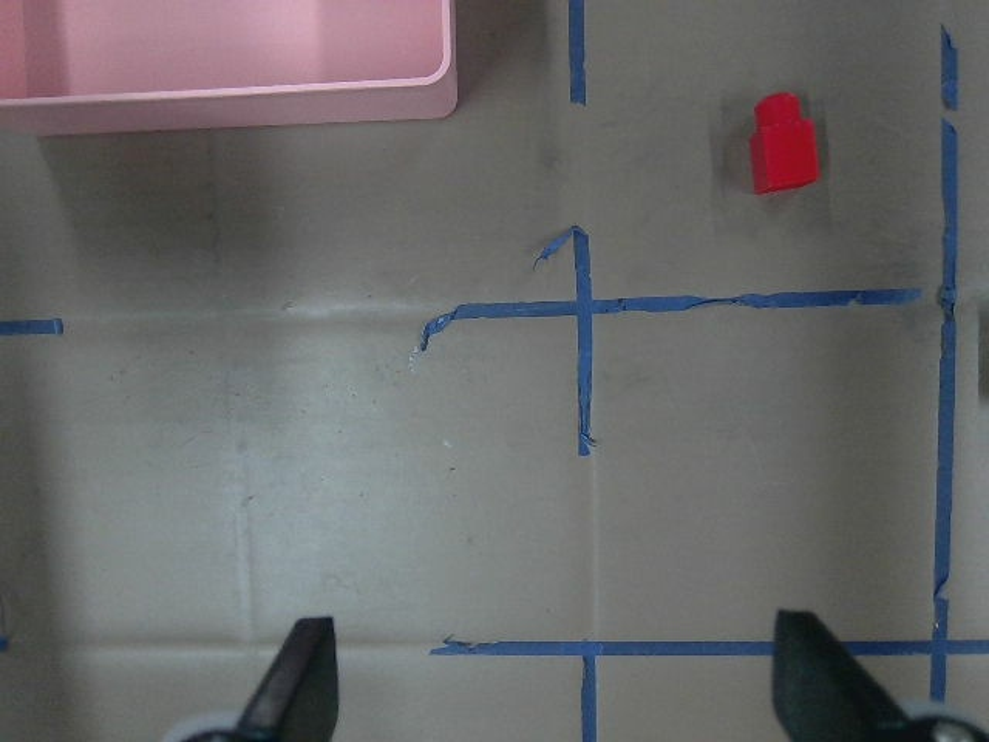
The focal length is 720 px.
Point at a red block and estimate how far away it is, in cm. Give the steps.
Position in the image: (784, 139)
Edge pixels: (777, 95), (788, 187)
Apparent size = √((788 − 777)² + (187 − 95)²) = 93 px
Actual size ≈ 5.8 cm
Depth = focal length × actual size ÷ apparent size = 720 × 5.8 ÷ 93 = 44.9 cm
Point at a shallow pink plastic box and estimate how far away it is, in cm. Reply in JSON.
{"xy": [87, 65], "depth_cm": 49.4}
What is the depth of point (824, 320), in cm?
47.7
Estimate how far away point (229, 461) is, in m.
0.514
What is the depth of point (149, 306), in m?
0.509
